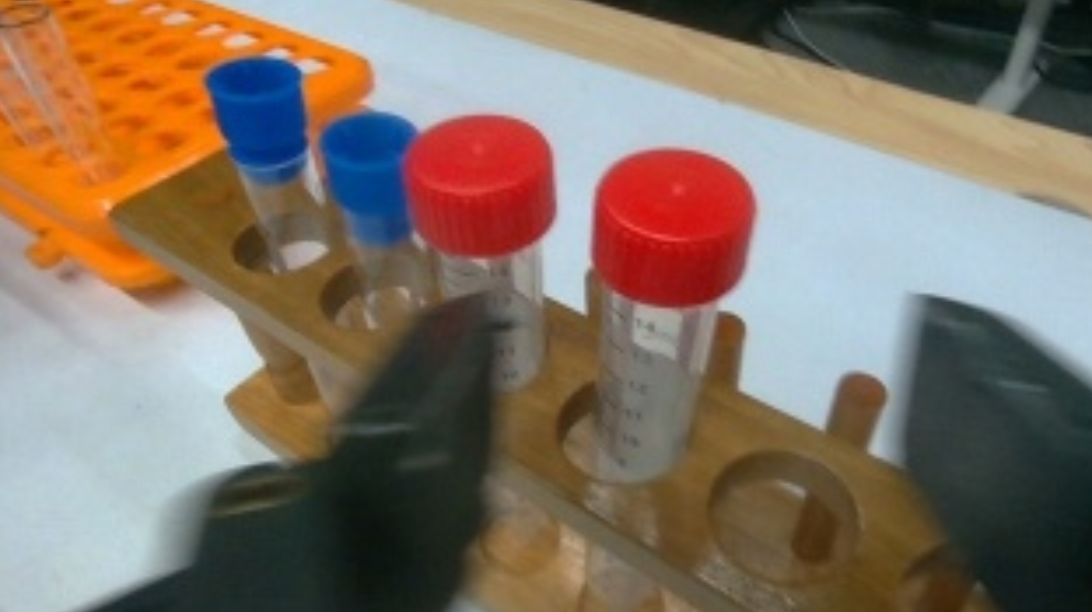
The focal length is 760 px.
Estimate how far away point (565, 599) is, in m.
0.178
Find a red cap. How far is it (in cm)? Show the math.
Pixel: (673, 201)
Endpoints: (597, 222), (747, 234)
Apparent span = sqrt((747 - 597)**2 + (234 - 222)**2) = 150 px
Physical span ~ 1.8 cm
Depth = focal length * physical span / apparent span = 760 * 1.8 / 150 = 9.1 cm
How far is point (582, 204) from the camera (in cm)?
31.1
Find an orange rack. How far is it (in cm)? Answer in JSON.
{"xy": [148, 36], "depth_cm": 33.5}
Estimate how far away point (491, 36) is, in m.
0.422
